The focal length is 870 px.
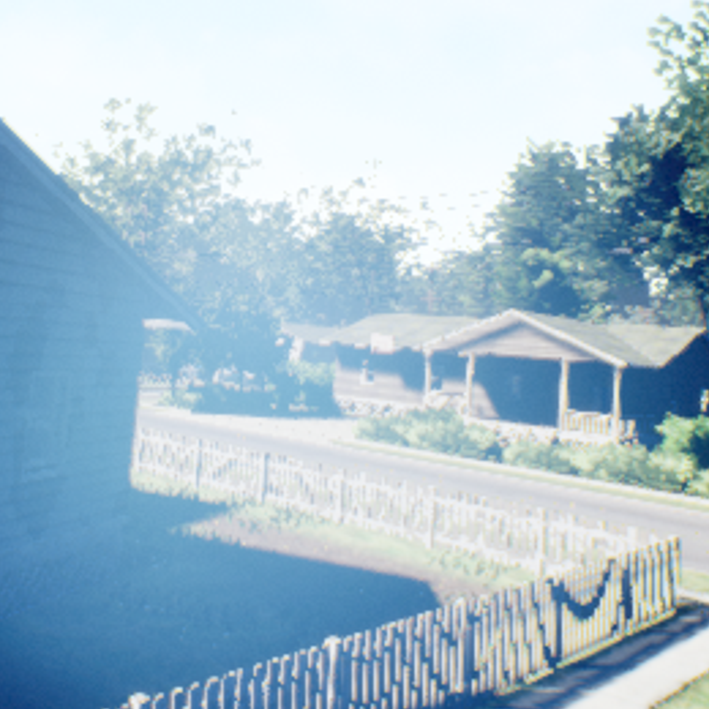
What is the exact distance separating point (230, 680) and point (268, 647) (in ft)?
15.9

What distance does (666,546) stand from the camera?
16.8m

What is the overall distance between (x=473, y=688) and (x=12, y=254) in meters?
8.11

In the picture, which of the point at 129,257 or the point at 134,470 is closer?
the point at 129,257

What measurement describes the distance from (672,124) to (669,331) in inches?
780

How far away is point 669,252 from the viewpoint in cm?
3391

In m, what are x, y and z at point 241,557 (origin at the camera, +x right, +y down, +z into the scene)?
(-2.30, 3.84, 17.44)

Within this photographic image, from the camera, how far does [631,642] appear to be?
14729 mm

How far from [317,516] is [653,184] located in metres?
19.5

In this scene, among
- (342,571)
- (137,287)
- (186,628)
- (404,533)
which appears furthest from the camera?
(404,533)

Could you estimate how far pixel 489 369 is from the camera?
171ft

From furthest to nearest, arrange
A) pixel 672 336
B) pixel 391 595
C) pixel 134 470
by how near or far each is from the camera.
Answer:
pixel 672 336 > pixel 134 470 > pixel 391 595

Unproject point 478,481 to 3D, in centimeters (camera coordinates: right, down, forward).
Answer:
(403, 416, 3183)

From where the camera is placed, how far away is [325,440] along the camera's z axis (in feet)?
130

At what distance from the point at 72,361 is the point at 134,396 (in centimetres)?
209

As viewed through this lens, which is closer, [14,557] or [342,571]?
[14,557]

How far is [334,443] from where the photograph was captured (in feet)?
126

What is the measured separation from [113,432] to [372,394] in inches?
1681

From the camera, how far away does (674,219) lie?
32790 mm

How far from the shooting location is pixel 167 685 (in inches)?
429

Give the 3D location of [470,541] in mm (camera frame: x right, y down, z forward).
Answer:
(2298, 3821, 19742)

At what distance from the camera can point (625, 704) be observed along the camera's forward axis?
12.0 m

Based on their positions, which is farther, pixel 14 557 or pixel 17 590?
pixel 17 590
